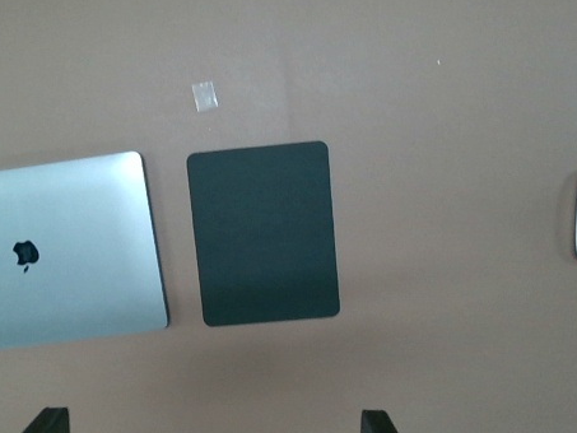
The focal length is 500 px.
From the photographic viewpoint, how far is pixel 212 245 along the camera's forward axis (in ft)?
1.894

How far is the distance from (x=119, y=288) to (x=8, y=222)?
152mm

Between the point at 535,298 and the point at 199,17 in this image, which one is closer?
the point at 199,17

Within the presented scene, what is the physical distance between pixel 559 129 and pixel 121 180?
503 millimetres

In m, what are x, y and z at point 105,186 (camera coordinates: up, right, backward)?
(0.035, -0.212, -0.556)

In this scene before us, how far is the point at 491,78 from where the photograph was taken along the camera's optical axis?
57.8cm

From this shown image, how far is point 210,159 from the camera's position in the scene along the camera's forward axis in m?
0.569

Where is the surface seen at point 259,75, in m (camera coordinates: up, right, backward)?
(0.159, -0.034, -0.564)

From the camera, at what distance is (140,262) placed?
565 millimetres

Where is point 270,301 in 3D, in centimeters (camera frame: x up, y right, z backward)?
(-10.1, -2.2, -58.7)

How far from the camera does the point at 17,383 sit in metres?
0.580

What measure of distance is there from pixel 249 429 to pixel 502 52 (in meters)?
0.532

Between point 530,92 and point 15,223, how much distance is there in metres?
0.609

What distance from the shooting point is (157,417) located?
593 mm

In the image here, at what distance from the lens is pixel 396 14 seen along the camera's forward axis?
1.858 feet

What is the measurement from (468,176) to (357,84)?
165 millimetres

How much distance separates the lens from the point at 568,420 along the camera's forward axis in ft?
2.031

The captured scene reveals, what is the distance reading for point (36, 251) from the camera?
1.828 feet

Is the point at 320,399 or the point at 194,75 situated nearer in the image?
the point at 194,75

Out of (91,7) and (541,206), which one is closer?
(91,7)

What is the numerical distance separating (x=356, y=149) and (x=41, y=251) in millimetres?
386
